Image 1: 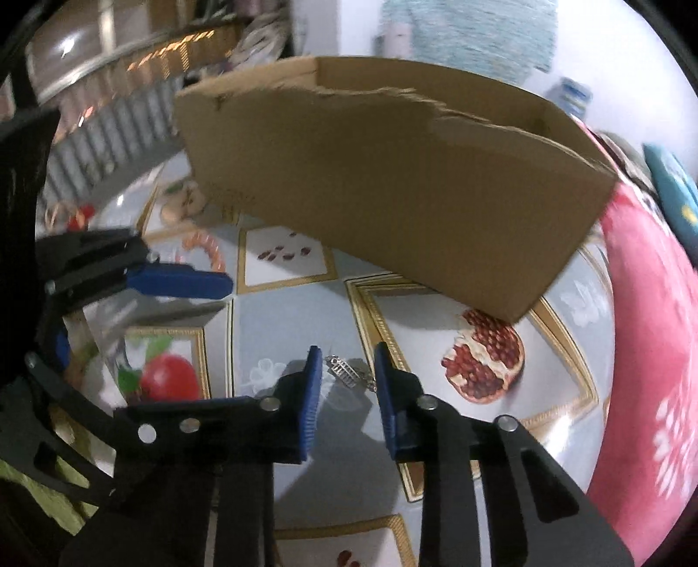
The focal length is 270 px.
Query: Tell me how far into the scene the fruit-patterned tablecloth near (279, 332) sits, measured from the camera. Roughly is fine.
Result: Its depth is about 15 cm.
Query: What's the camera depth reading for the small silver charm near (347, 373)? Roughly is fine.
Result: 14 cm, roughly.
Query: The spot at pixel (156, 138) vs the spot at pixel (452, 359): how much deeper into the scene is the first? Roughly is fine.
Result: About 157 cm further away.
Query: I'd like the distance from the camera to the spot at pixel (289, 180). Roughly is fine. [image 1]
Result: Close to 16 cm.
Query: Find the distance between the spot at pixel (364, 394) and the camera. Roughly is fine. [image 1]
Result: I'd estimate 13 cm.
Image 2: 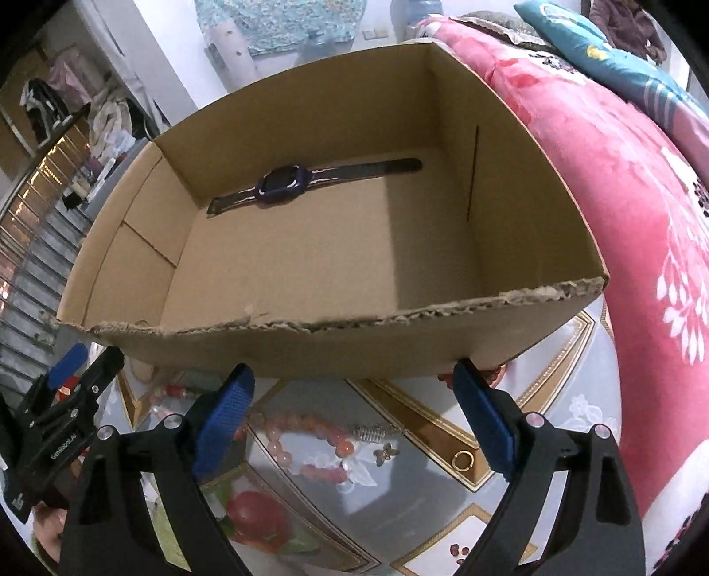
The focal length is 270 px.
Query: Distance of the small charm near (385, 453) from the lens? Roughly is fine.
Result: Around 14 cm.
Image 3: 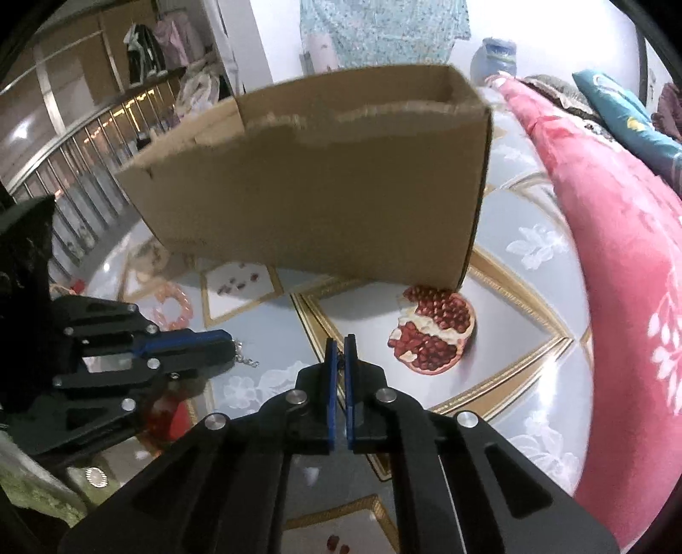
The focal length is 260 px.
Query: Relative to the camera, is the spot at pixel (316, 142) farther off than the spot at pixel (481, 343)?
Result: No.
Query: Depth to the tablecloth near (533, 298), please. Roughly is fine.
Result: Close to 13 cm.
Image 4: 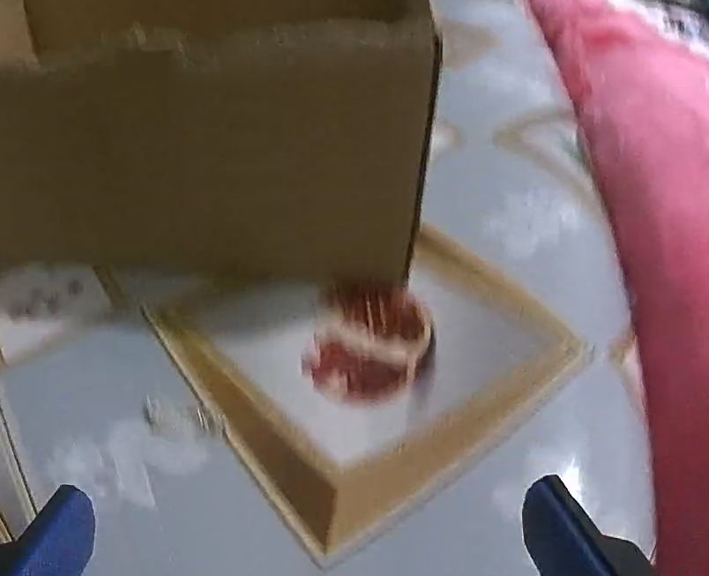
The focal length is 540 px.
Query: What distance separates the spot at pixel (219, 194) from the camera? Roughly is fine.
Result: The spot at pixel (219, 194) sits about 20 cm away.
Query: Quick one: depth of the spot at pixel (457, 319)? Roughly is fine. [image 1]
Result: It's roughly 15 cm from the lens.
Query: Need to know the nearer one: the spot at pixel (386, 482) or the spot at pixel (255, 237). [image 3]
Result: That would be the spot at pixel (386, 482).
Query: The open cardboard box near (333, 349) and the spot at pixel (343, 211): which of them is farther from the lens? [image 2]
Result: I think the spot at pixel (343, 211).
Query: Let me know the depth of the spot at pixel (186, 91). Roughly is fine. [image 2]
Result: Approximately 116 cm.
